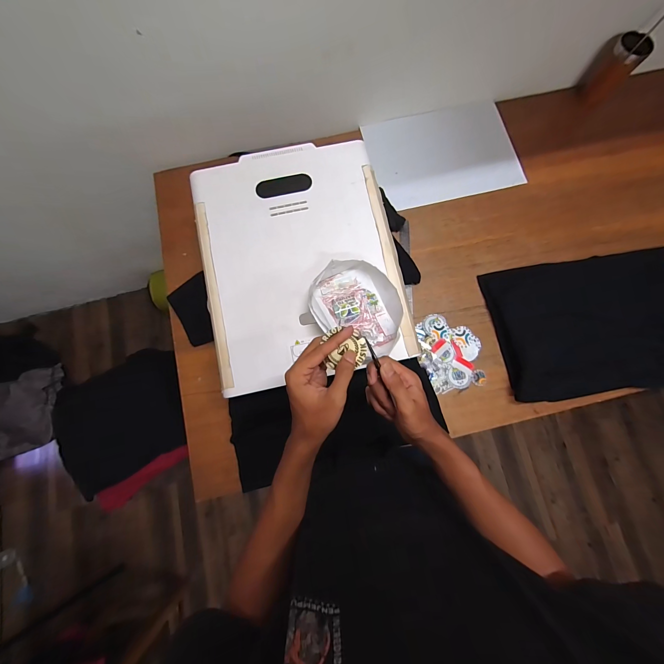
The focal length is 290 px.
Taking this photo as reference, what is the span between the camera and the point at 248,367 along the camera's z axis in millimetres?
584

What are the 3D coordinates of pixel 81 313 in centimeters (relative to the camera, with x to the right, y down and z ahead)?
(-138.1, -10.3, 162.1)

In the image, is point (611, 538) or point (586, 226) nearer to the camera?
point (586, 226)

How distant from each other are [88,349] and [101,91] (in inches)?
47.59

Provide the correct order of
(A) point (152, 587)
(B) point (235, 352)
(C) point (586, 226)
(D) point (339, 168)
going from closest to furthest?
1. (B) point (235, 352)
2. (D) point (339, 168)
3. (C) point (586, 226)
4. (A) point (152, 587)

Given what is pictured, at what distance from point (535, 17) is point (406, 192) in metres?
0.497

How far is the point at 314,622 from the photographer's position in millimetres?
243

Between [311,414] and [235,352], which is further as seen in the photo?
[235,352]

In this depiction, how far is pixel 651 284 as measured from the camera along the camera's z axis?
0.776 m

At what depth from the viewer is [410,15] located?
2.517 feet

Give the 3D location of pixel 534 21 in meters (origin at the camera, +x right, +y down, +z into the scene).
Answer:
(0.526, -0.806, 0.763)

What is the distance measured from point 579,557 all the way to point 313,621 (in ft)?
6.069

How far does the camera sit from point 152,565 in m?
1.380

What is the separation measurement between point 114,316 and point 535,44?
6.754 feet

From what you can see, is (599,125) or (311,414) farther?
(599,125)

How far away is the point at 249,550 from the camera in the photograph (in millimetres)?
360

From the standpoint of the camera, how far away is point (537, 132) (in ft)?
3.130

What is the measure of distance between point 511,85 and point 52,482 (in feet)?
8.159

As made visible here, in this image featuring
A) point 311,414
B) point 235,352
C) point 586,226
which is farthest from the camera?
point 586,226

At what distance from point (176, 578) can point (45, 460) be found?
2.913 feet

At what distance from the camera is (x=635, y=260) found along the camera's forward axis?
79.7cm

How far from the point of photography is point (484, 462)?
56.02 inches

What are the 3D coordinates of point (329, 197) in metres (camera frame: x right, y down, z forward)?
(-0.006, -0.292, 0.640)
